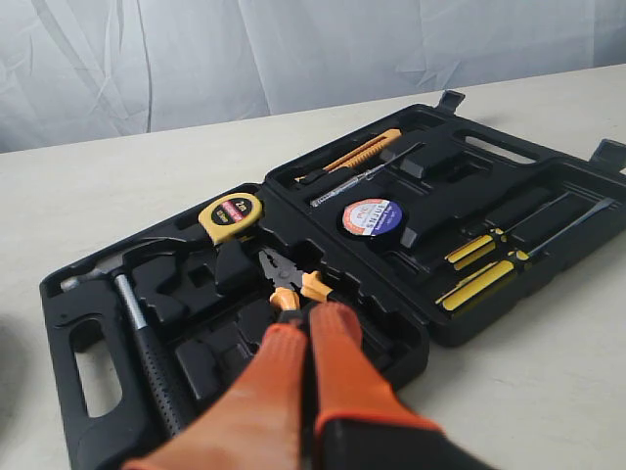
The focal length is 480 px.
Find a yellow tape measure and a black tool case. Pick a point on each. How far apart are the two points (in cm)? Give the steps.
Yellow tape measure: at (236, 211), depth ~ 44.4 cm
Black tool case: at (457, 190), depth ~ 40.9 cm
Gap in the image plane ~ 19.3 cm
Depth gap = 44.4 - 40.9 = 3.5 cm
Total distance = sqrt(gap in the image plane**2 + depth gap**2) = sqrt(19.3**2 + 3.5**2) = 19.6 cm
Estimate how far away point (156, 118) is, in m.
0.819
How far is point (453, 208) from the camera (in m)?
0.390
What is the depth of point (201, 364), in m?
0.321
